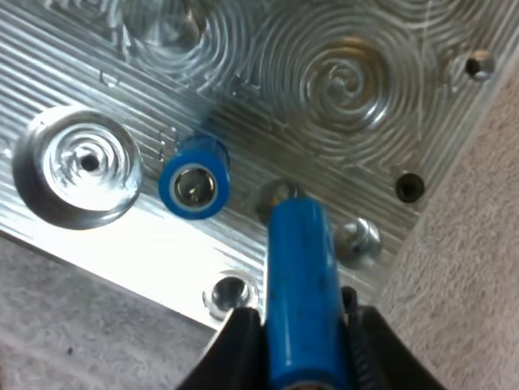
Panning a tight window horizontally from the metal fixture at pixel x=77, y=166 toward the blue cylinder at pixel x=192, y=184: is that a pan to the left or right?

right

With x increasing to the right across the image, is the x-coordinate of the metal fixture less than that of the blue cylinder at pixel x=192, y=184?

yes

